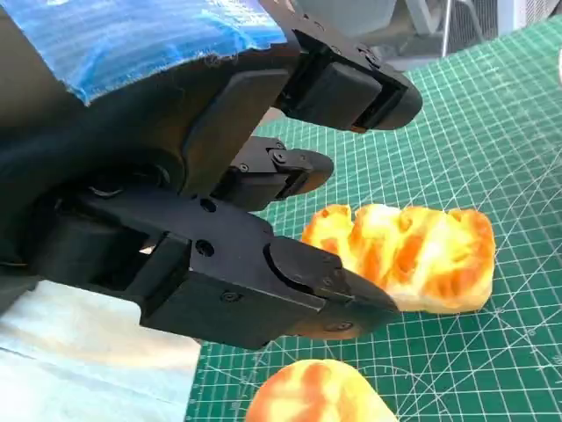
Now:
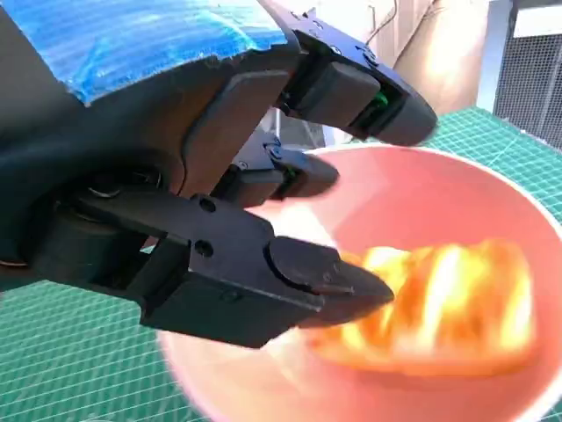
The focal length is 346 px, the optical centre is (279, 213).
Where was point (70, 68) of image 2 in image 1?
moved
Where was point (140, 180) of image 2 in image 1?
on the gripper
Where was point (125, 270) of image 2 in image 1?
on the gripper
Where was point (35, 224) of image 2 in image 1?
on the gripper
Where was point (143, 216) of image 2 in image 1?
on the gripper
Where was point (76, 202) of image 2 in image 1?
on the gripper
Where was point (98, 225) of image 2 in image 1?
on the gripper
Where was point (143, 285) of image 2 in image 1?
on the gripper
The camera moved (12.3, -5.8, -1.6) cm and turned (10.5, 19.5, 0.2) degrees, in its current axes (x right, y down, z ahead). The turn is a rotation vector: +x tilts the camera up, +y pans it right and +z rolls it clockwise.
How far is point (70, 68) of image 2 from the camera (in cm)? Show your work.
Match in image 1: it moved, so can't triangulate
Depth by eye ≈ 5.0 cm
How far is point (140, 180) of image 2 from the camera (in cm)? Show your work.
Match in image 1: it moves with the camera, so can't triangulate
Depth by eye ≈ 6.7 cm
